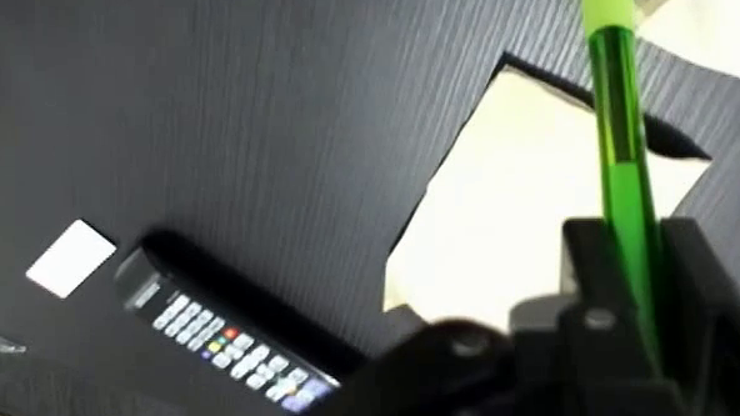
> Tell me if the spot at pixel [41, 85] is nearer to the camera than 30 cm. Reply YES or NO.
NO.
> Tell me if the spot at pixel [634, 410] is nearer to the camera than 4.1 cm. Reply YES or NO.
NO.
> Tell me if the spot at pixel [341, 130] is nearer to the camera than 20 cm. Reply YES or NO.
NO.
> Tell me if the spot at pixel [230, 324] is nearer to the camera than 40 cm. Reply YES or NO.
NO.
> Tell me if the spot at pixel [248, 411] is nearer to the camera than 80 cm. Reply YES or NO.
YES.
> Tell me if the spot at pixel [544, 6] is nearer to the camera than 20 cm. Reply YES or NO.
NO.
